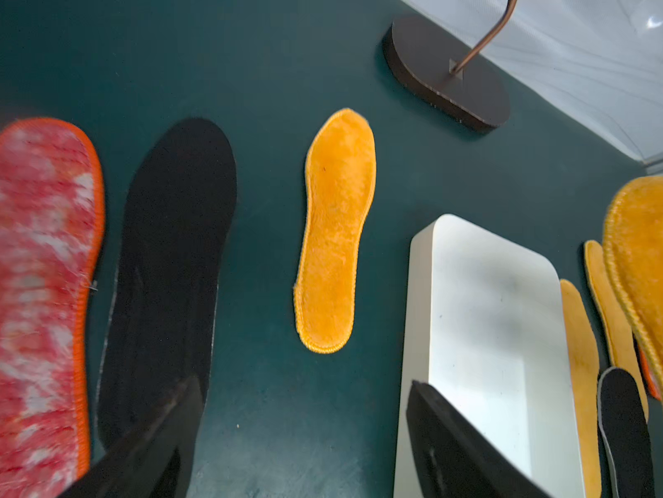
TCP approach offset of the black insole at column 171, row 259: 11.9 centimeters
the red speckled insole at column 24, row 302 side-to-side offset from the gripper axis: Left 17.4 centimeters
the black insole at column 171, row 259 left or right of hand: Left
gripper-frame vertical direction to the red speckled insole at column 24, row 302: Down
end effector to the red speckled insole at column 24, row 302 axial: 7.5 centimeters
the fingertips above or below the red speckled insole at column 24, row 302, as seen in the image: Below
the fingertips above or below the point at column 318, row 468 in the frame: Above
